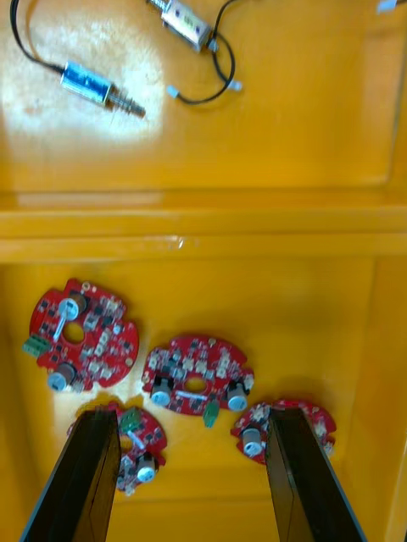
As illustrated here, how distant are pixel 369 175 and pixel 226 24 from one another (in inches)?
5.70

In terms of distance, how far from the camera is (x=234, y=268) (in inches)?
10.34

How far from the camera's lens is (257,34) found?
0.216 meters

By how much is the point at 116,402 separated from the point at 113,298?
0.106m

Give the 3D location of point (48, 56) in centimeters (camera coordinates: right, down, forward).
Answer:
(-9.6, -13.6, 21.6)

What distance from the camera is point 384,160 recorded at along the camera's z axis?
24.3cm

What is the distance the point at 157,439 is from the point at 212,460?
6.0 cm

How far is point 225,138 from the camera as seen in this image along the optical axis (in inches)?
9.25

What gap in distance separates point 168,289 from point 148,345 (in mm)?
53

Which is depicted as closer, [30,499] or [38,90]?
[38,90]

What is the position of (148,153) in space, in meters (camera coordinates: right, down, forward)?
(-0.033, -0.078, 0.236)

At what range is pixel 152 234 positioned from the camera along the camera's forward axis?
0.189m

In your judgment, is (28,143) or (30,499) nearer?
(28,143)

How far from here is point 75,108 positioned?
22.6 centimetres

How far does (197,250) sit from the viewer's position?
19.2 cm

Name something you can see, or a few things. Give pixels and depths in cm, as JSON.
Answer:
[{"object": "circuit board", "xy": [197, 373], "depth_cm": 27.9}]

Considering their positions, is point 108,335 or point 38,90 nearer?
point 38,90

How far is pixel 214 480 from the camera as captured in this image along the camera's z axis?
0.327m
